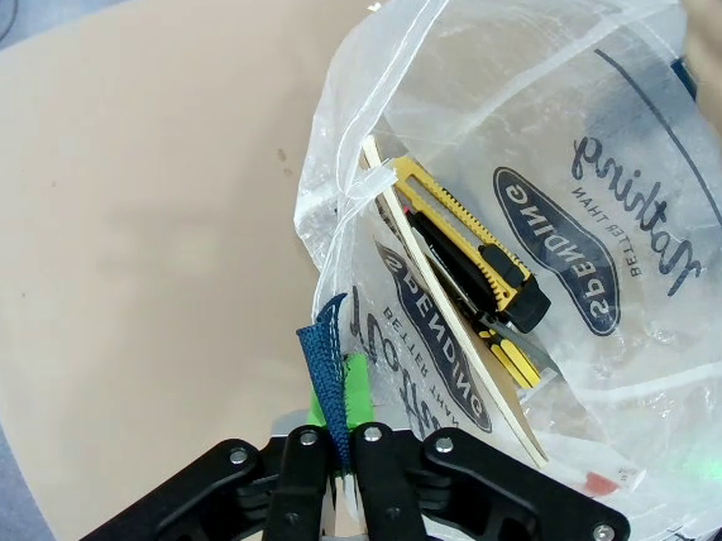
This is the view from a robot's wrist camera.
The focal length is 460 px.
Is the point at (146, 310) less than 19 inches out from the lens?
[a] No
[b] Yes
b
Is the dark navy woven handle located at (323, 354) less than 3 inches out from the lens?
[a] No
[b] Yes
a
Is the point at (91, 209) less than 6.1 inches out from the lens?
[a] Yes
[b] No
b
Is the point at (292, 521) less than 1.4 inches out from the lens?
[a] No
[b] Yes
a
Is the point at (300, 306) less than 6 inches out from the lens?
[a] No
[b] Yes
a
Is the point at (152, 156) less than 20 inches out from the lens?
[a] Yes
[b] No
a
